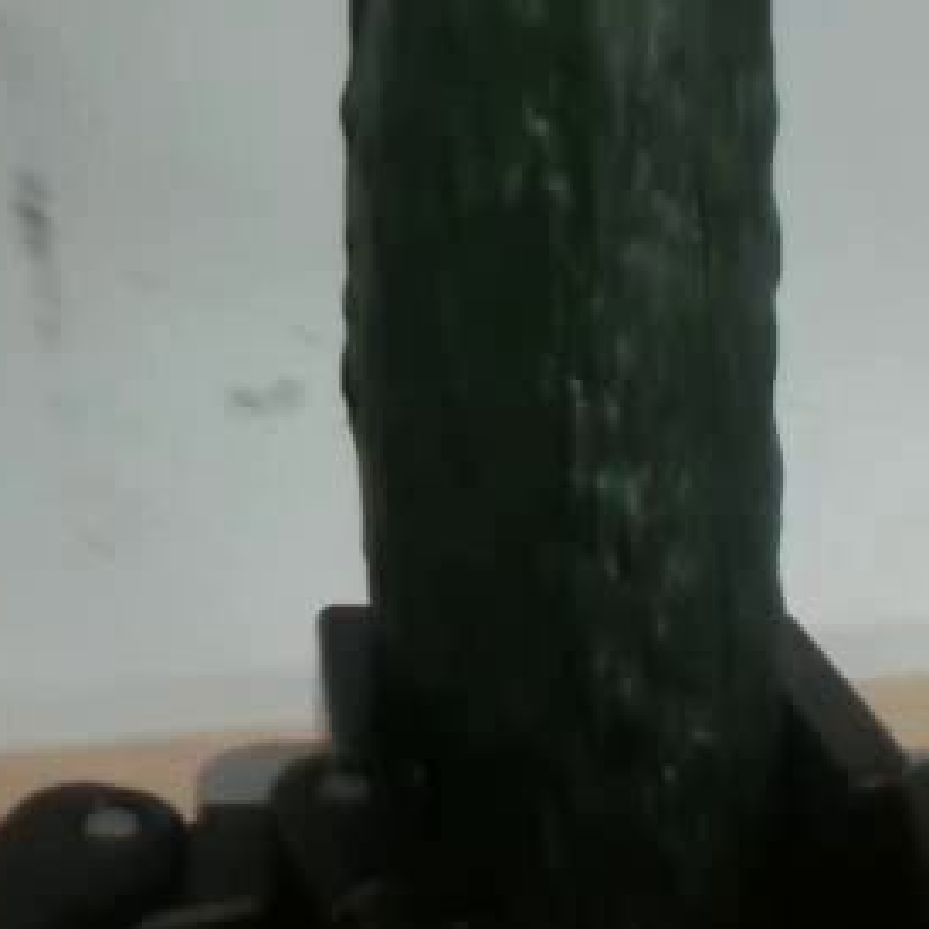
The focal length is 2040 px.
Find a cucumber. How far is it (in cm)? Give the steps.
Pixel: (557, 96)
Edges: (345, 291), (776, 284)
Size in the image = √((776 - 345)² + (291 - 284)²) = 431 px
Actual size ≈ 3.1 cm
Distance = focal length × actual size / size in the image = 2040 × 3.1 / 431 = 14.7 cm
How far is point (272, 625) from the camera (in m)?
0.402
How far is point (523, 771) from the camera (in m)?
0.141
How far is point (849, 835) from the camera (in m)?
0.140
